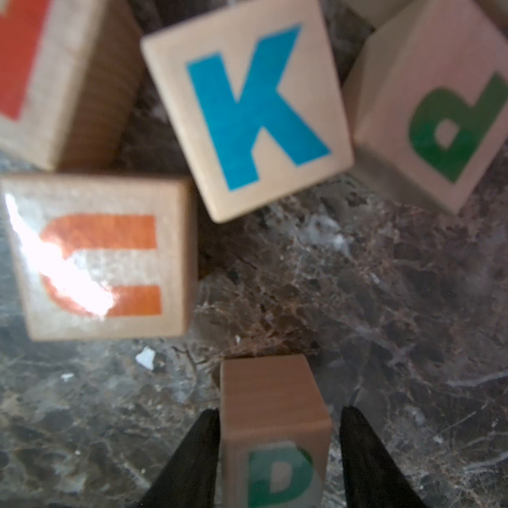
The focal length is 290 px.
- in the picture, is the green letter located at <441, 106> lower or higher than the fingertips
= higher
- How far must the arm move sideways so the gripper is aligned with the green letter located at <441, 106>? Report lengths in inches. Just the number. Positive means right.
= 1.2
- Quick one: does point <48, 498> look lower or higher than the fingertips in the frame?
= lower
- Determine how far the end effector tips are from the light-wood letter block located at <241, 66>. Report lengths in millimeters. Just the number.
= 94
